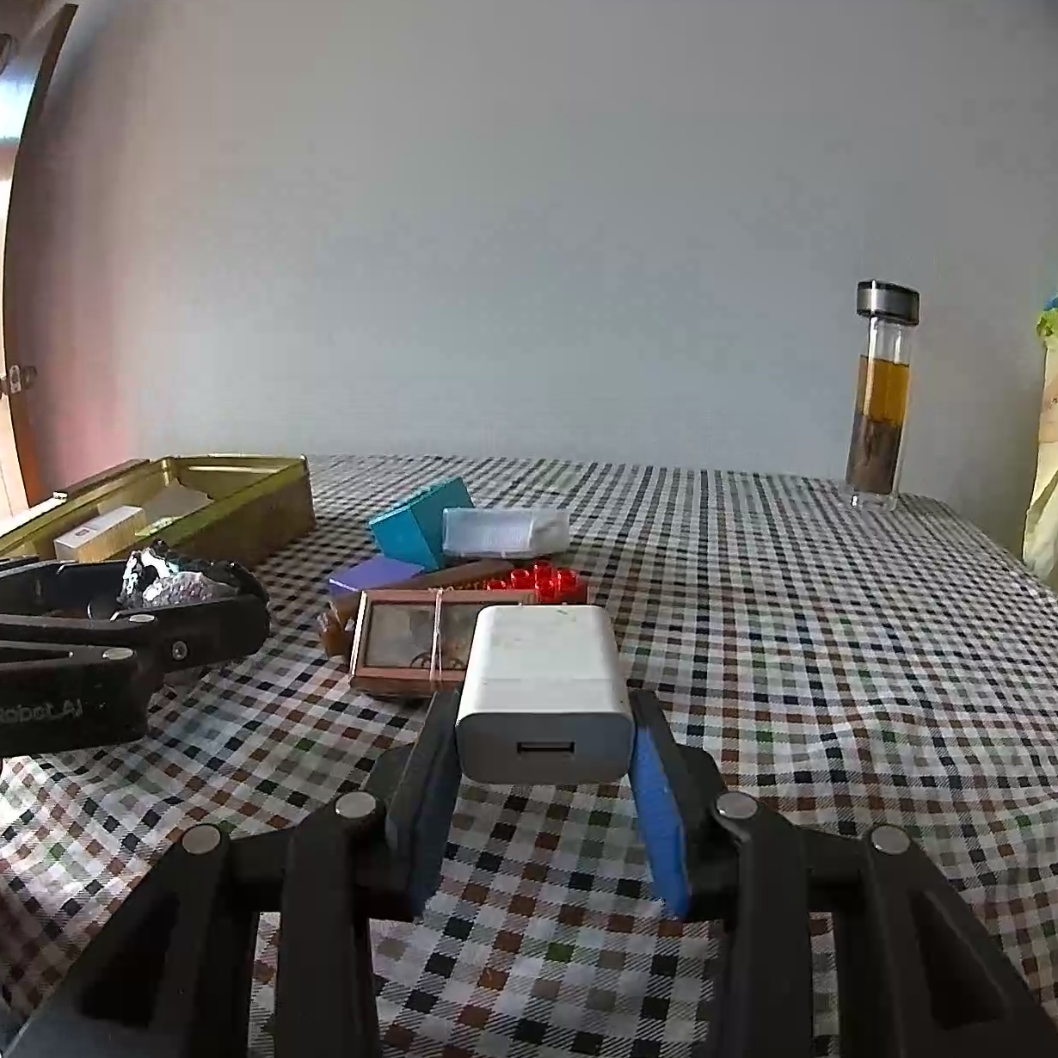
(1) For a two-finger grasp, how wide is the white charger block located at (546, 703)?
A) 34 mm
B) 49 mm
C) 101 mm
D) 70 mm
Solution: A)
(2) What depth would a depth sensor at the camera report for the white charger block located at (546, 703)?
A) 103 mm
B) 222 mm
Solution: A)
